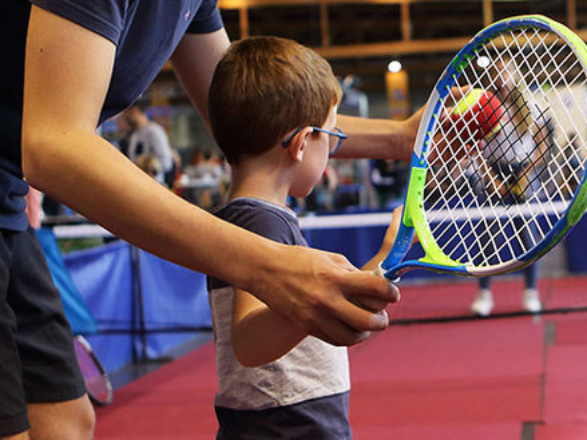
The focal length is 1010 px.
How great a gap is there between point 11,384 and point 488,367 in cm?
421

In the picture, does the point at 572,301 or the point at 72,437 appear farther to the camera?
the point at 572,301

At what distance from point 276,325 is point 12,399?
1.37 feet

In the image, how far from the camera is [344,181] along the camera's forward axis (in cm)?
1494

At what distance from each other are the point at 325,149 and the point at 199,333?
5.99 meters

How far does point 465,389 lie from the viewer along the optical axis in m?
4.84

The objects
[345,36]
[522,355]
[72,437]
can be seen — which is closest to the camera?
[72,437]

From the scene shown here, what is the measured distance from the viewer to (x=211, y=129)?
1.73 metres

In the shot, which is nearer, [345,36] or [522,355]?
[522,355]

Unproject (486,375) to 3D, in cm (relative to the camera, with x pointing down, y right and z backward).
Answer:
(81, 99, -515)

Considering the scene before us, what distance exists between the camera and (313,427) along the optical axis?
5.35 feet

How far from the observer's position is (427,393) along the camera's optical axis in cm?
484

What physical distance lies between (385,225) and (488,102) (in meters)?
6.24

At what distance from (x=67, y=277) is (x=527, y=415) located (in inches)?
88.4

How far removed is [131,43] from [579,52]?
2.09 ft

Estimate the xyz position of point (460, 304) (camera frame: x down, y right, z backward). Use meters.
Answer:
(0.72, 1.42, -8.52)

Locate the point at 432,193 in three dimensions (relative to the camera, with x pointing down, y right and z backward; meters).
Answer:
(-0.04, 0.23, -1.63)

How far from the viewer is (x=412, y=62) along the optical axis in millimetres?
25749

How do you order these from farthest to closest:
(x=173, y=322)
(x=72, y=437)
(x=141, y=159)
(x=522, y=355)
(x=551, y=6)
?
(x=551, y=6) → (x=141, y=159) → (x=173, y=322) → (x=522, y=355) → (x=72, y=437)

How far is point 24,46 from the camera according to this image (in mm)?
1471

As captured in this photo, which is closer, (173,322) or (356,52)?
(173,322)

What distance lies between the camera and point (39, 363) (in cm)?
169

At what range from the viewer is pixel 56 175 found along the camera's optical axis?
45.8 inches
